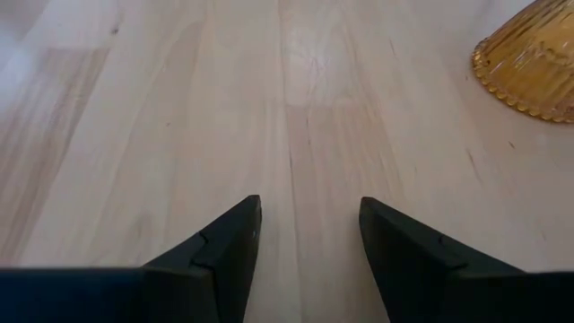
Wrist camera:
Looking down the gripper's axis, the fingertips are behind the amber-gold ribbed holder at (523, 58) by 6.0 cm.
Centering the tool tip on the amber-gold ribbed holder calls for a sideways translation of 10.9 cm right.
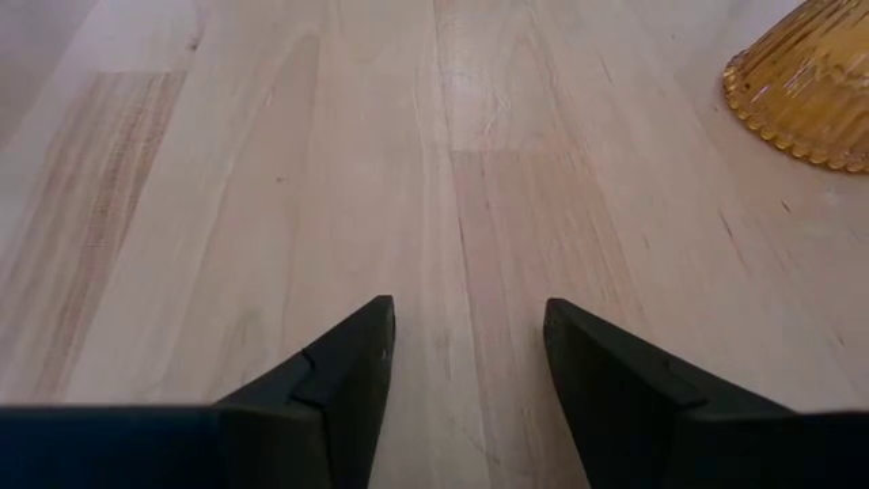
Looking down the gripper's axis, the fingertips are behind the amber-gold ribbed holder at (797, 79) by 6.6 cm.
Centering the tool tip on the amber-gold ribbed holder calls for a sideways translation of 11.4 cm right.
